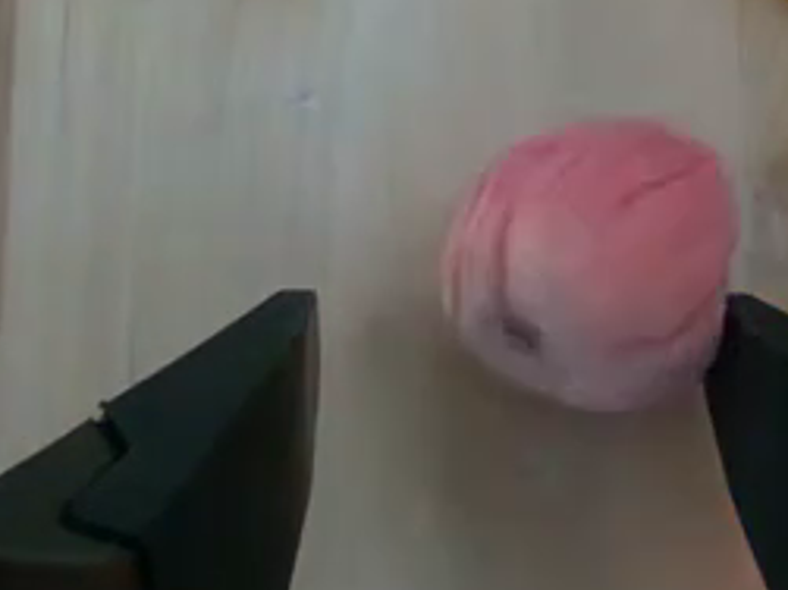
The physical width of the pink ball at [591, 236] comes out to 2.7 cm.
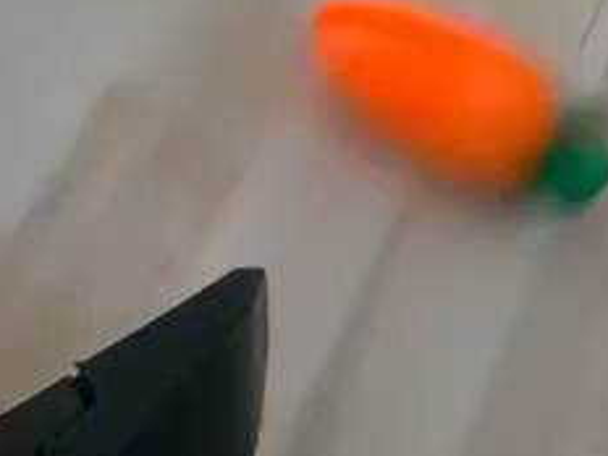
The physical width of the orange toy carrot comes out to 3.9 cm.
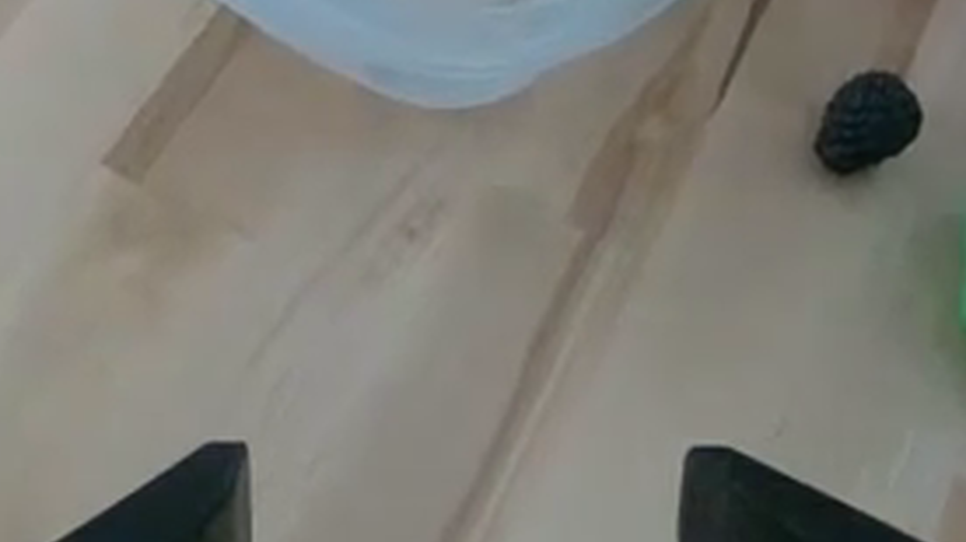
The physical width of the blackberry comes out to 2.7 cm.
